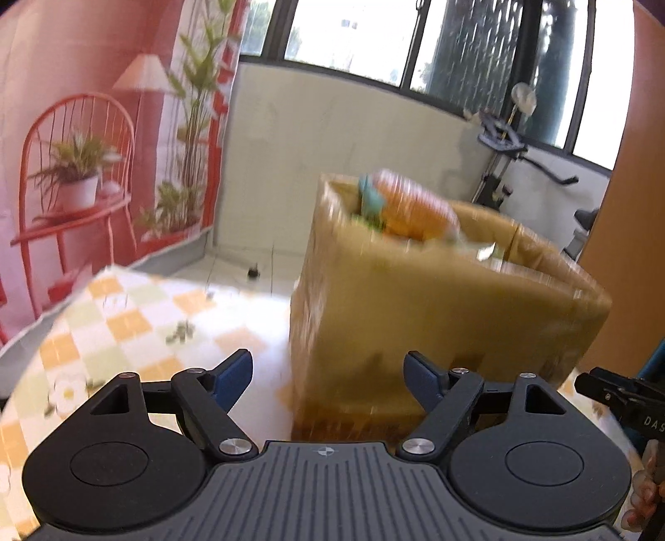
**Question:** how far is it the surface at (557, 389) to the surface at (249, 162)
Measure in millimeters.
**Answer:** 1531 mm

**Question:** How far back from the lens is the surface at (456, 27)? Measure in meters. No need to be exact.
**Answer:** 1.27 m

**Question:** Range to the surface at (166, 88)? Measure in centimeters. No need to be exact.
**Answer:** 78 cm

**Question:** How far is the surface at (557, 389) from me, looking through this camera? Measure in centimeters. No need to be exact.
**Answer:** 26 cm

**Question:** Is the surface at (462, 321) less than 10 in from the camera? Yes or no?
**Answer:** Yes

